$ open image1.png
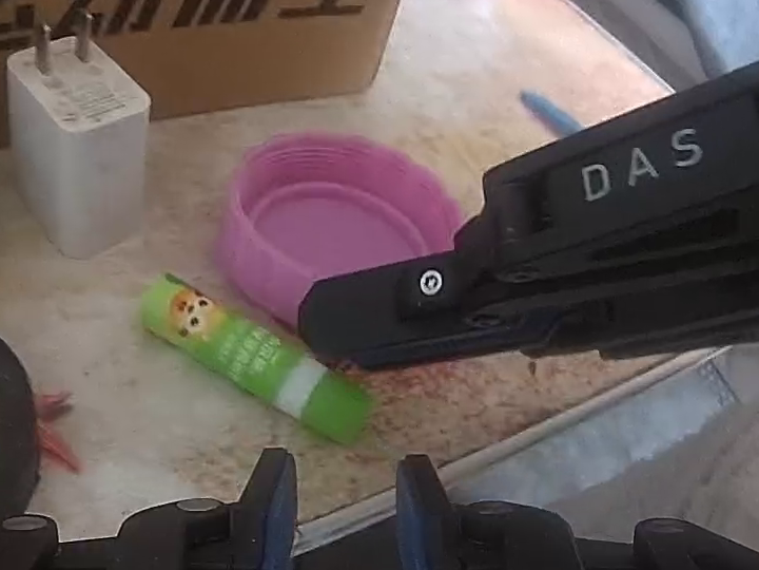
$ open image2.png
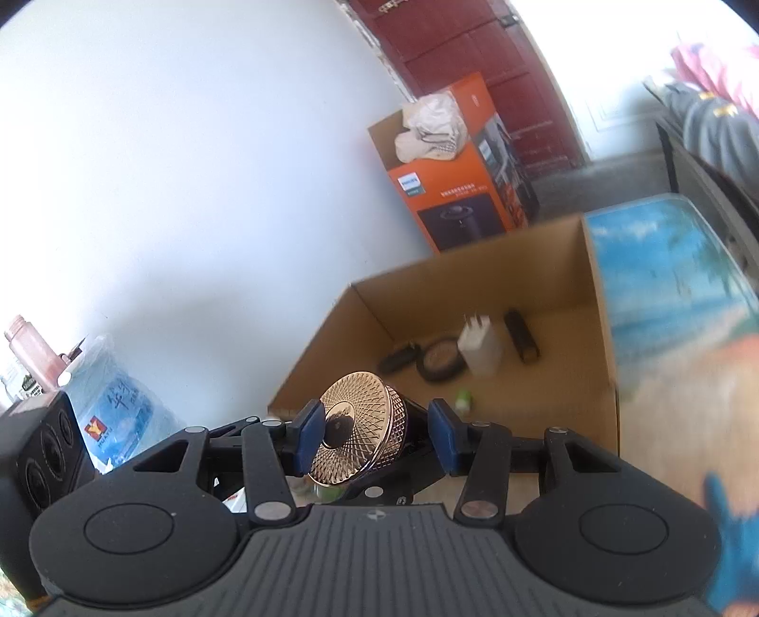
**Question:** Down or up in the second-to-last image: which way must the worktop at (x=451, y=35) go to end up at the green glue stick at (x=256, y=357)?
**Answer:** Down

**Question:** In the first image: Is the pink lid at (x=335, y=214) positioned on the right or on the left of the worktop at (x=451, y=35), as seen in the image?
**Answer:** Left

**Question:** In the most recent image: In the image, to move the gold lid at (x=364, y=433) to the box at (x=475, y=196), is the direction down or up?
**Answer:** Up

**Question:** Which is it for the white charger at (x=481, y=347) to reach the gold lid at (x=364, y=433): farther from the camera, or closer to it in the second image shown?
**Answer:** Closer

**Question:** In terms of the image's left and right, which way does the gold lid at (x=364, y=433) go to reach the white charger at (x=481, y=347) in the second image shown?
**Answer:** Right

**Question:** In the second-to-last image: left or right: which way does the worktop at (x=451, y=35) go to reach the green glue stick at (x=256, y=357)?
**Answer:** Left

